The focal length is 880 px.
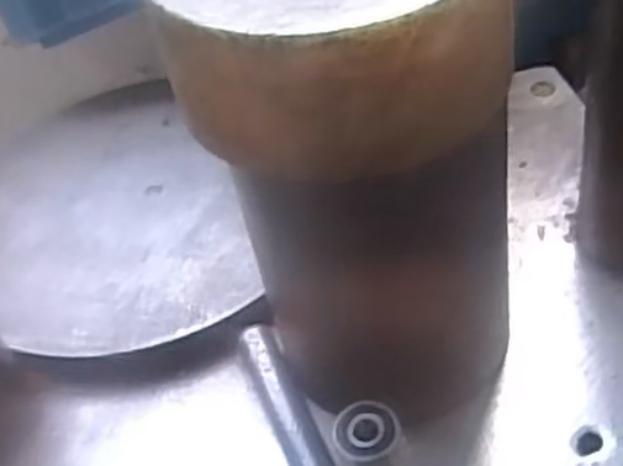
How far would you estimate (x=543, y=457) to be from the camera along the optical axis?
0.444 metres

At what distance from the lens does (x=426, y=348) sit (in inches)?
16.64

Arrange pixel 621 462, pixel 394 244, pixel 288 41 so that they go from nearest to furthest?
pixel 288 41
pixel 394 244
pixel 621 462

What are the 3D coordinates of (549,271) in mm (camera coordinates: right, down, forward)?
(145, 24, 524)

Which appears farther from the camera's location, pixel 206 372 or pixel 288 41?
pixel 206 372

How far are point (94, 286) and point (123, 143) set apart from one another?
132 mm

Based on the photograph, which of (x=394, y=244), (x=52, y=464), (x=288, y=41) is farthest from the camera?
(x=52, y=464)

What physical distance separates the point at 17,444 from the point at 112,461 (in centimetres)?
5.4

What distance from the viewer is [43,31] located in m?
0.653

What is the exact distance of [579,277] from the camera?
51.6 centimetres

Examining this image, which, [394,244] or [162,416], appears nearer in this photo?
[394,244]

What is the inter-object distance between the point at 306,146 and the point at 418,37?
61mm

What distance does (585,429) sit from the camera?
1.476 feet

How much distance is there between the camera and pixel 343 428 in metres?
0.405

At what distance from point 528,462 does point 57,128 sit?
1.372 ft

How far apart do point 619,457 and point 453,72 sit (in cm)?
23.2

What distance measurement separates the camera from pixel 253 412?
494 mm

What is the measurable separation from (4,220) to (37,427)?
0.165 metres

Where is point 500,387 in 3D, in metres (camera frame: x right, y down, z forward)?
(0.104, 0.085, 0.480)

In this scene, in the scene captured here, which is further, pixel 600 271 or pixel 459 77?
pixel 600 271

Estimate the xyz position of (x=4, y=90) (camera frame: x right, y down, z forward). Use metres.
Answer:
(-0.341, -0.160, 1.020)

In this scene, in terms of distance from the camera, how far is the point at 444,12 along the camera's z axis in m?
0.299

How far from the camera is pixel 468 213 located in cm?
40.3
